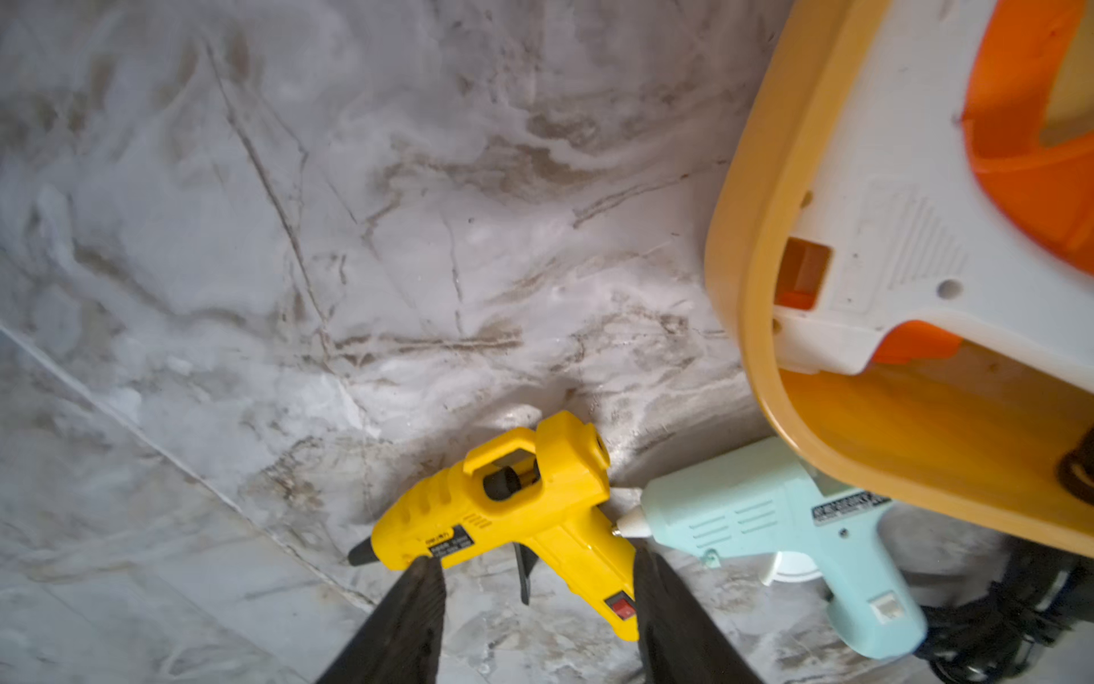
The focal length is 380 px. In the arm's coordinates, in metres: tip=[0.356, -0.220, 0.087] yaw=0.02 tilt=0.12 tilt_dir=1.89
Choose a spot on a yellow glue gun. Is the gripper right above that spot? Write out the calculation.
Yellow glue gun: pixel (526, 488)
Going straight down, the gripper lands at: (545, 455)
Error right in the image ≈ -0.007 m
Error up in the image ≈ -0.017 m
Image right, in the arm's axes = (cos(yaw), sin(yaw)) = (cos(0.02), sin(0.02)) = (1.000, 0.020)
Image up, in the arm's axes = (-sin(yaw), cos(yaw)) = (-0.020, 1.000)
Move = error right × image right + error up × image up = -0.007 × (1.000, 0.020) + (-0.017) × (-0.020, 1.000) = (-0.007, -0.017) m
Goal = tip + move = (0.356, -0.220) + (-0.007, -0.017) = (0.349, -0.237) m
Length of the move = √((-0.007)² + (-0.017)²) = 0.018 m
Lined up (within 0.02 m)? 0.018 < 0.02, so yes
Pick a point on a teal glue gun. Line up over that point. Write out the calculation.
Teal glue gun: pixel (742, 504)
Going straight down, the gripper lands at: (545, 455)
Error right in the image ≈ 0.073 m
Error up in the image ≈ -0.015 m
Image right, in the arm's axes = (cos(yaw), sin(yaw)) = (cos(0.02), sin(0.02)) = (1.000, 0.020)
Image up, in the arm's axes = (-sin(yaw), cos(yaw)) = (-0.020, 1.000)
Move = error right × image right + error up × image up = 0.073 × (1.000, 0.020) + (-0.015) × (-0.020, 1.000) = (0.073, -0.014) m
Goal = tip + move = (0.356, -0.220) + (0.073, -0.014) = (0.429, -0.234) m
Length of the move = √(0.073² + (-0.014)²) = 0.074 m
Lined up before moving (within 0.02 m)? 0.074 ≥ 0.02, so no
